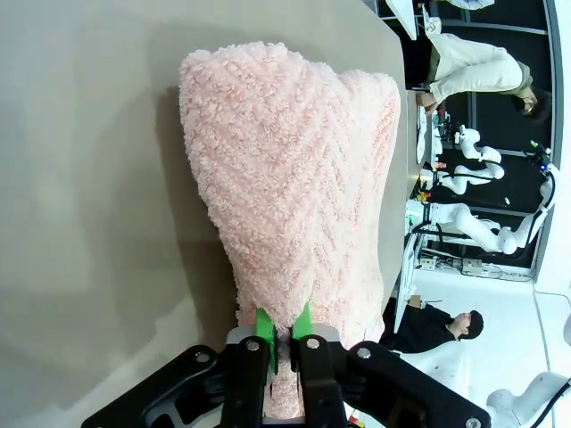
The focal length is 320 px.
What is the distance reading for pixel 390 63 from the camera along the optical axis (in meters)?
0.506

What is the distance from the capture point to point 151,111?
11.5 centimetres

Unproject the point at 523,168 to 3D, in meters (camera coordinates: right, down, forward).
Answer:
(3.325, -0.701, 3.584)

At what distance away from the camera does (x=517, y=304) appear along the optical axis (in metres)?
3.422

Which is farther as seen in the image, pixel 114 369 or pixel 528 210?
pixel 528 210

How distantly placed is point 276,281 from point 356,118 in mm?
85

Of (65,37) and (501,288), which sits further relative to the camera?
(501,288)

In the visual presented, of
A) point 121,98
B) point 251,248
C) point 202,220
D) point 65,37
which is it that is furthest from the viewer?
point 202,220

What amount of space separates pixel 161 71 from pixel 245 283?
0.094 metres

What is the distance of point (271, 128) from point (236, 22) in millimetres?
81

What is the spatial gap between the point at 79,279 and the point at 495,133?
15.764ft

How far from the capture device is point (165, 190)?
0.127 meters

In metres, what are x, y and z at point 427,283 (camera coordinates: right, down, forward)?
(2.071, 0.942, 4.276)

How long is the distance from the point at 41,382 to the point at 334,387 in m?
0.099

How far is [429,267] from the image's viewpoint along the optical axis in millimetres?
4610

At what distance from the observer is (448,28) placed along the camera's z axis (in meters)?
3.402

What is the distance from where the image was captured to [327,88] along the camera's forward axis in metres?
0.130

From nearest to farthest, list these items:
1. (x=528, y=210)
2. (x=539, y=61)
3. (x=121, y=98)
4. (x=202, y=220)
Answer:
(x=121, y=98) → (x=202, y=220) → (x=539, y=61) → (x=528, y=210)

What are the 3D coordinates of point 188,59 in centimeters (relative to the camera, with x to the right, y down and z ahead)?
(-3.8, -6.3, 11.4)

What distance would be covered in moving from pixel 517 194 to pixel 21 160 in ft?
16.336

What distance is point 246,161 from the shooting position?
119mm

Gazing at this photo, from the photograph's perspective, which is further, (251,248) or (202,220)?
(202,220)

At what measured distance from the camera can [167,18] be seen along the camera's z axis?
111 mm
